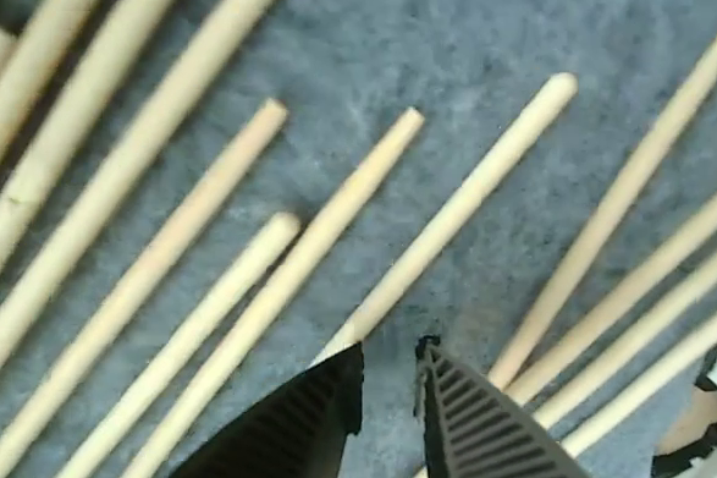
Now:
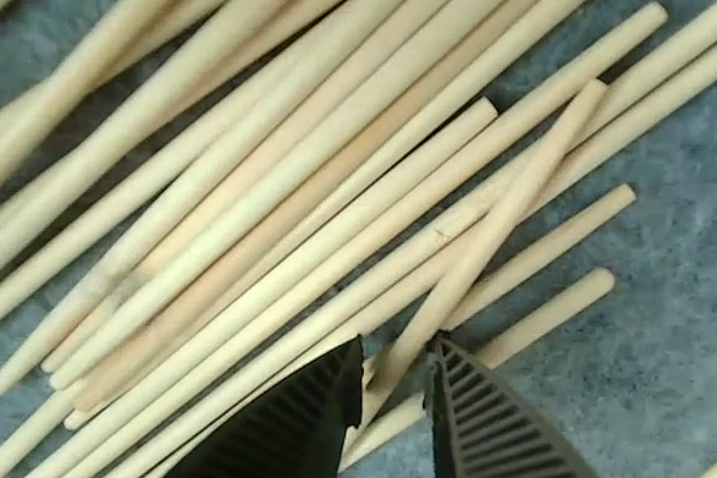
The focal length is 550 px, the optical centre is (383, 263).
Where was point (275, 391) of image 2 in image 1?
on the gripper
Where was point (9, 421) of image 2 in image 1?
out of view
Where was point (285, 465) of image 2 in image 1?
on the gripper
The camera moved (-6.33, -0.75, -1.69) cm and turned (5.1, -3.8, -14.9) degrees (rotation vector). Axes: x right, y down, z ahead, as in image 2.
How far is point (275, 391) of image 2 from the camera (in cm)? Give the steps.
In image 1: it moves with the camera, so can't triangulate
Estimated depth ≈ 10.6 cm
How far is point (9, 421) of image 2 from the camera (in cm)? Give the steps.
In image 1: out of view, so can't triangulate
Estimated depth ≈ 13.7 cm
